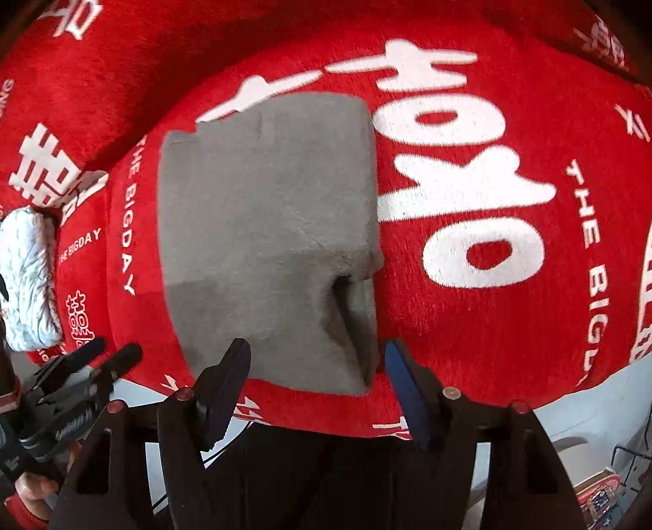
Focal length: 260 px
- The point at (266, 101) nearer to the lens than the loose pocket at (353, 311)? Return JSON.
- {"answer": false}
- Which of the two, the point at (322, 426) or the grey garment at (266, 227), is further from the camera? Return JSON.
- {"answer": "point at (322, 426)"}
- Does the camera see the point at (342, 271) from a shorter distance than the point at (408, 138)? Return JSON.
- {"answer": true}
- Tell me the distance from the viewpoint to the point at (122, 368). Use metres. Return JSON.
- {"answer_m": 0.134}
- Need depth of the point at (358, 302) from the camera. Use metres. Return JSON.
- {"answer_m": 0.186}
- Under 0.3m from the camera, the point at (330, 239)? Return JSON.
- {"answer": true}
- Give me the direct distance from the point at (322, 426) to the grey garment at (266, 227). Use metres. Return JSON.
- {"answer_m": 0.230}
